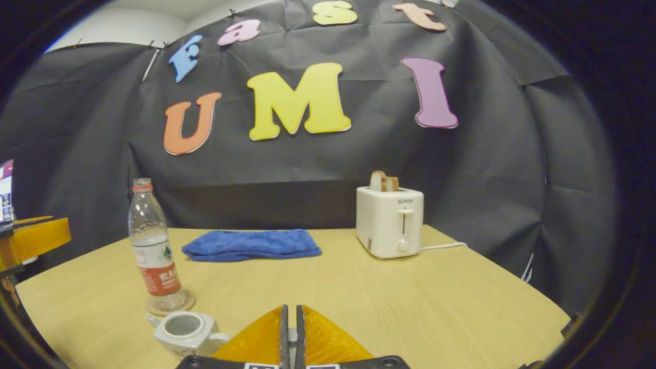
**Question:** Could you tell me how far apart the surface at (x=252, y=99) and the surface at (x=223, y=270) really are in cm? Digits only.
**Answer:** 65.4

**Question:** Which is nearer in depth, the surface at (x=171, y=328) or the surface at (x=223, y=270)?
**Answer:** surface at (x=171, y=328)

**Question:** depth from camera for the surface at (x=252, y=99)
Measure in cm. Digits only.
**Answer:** 72.1

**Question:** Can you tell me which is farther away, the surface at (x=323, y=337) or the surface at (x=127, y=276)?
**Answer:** surface at (x=127, y=276)

